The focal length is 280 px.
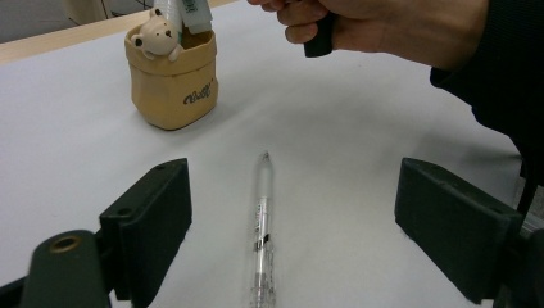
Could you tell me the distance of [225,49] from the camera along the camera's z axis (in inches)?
15.51

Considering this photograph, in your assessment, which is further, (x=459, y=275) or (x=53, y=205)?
(x=53, y=205)

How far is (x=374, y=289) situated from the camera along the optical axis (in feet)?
0.617

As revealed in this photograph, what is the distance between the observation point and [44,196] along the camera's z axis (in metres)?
0.205

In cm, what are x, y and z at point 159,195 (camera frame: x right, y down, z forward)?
(-3.0, 1.1, 7.5)

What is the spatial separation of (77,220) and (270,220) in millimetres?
138

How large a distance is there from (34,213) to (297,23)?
9.46 inches

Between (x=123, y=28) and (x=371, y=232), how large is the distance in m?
0.466

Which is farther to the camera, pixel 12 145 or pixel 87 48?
pixel 87 48

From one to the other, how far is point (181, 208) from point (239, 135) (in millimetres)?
192

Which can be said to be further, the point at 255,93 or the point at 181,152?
the point at 255,93

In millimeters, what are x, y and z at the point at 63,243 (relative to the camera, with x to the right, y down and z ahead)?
(-47, 20, 62)

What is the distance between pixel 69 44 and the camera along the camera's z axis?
15.38 inches

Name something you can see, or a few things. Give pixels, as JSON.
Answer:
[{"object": "clear pen", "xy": [263, 217]}]

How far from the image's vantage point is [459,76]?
20.6 centimetres

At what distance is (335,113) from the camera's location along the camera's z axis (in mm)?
320

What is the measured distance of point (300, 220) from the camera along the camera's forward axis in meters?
0.219

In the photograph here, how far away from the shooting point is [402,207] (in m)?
0.095
